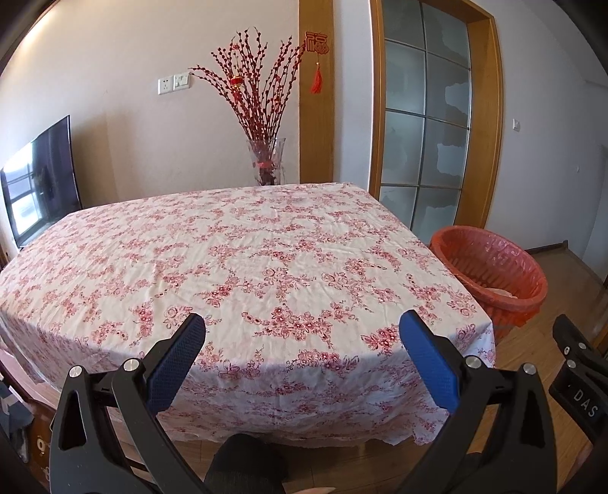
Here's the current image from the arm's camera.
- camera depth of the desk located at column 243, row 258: 34.3 cm
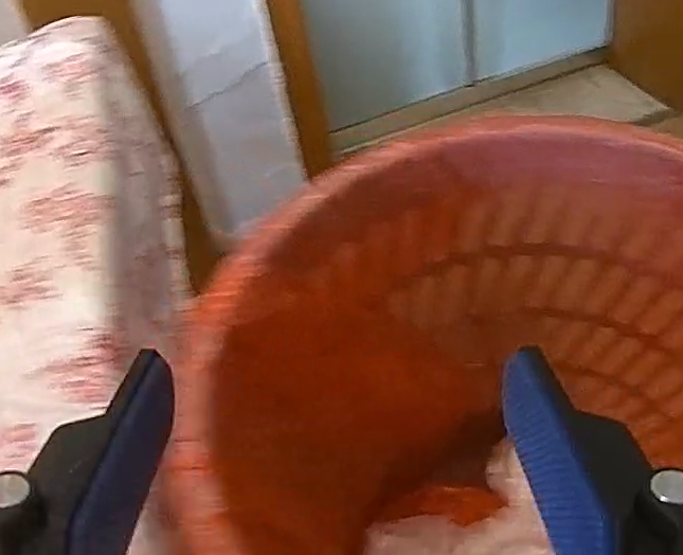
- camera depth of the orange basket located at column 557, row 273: 36.3 cm
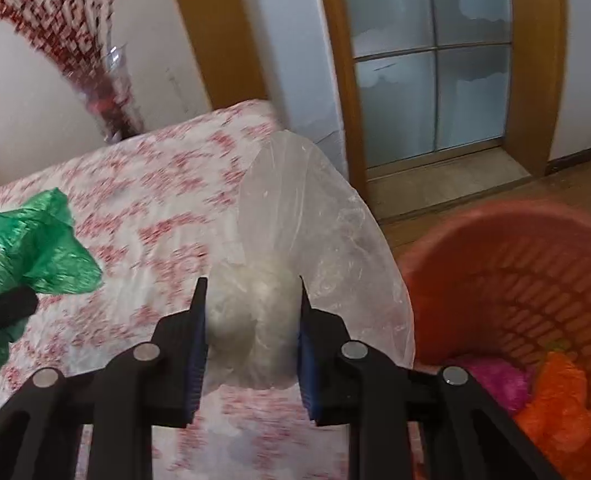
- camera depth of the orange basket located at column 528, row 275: 29.5 cm
